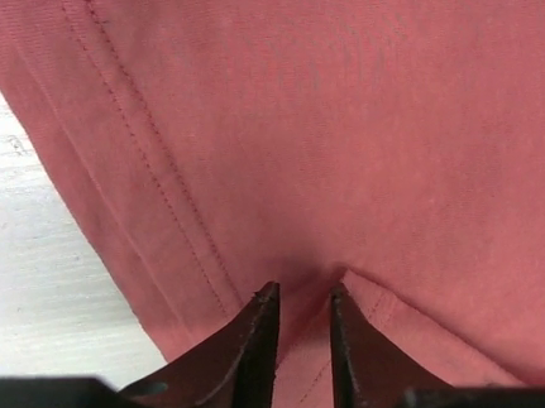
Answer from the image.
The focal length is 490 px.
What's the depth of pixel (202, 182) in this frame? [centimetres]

about 13.5 cm

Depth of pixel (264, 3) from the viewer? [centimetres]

about 11.4 cm

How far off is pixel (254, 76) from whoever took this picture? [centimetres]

about 12.2 cm

